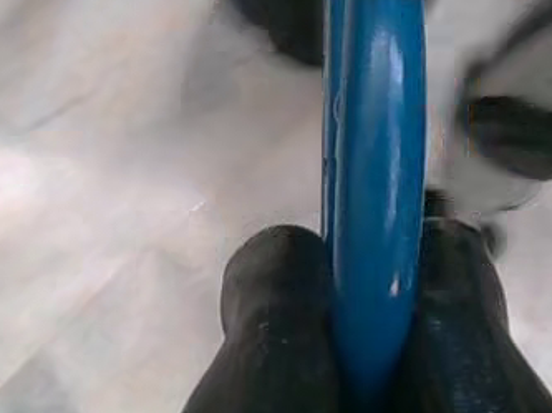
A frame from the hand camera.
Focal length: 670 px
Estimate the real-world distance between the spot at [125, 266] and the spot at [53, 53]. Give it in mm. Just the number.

268

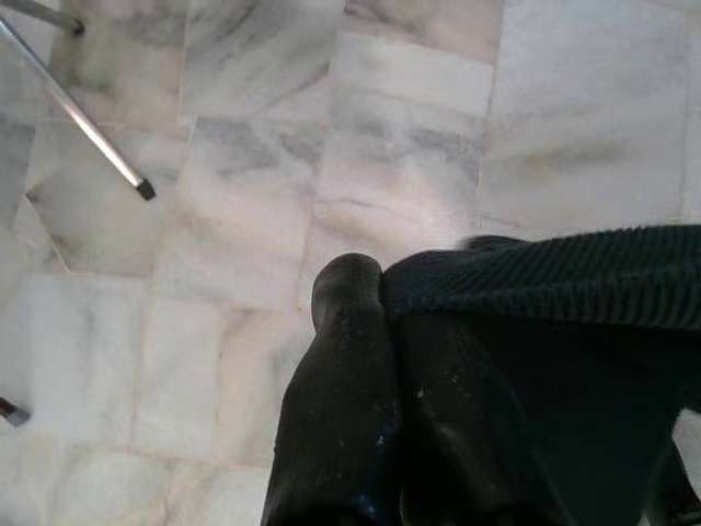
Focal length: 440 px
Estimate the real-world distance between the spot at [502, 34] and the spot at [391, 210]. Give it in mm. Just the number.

402

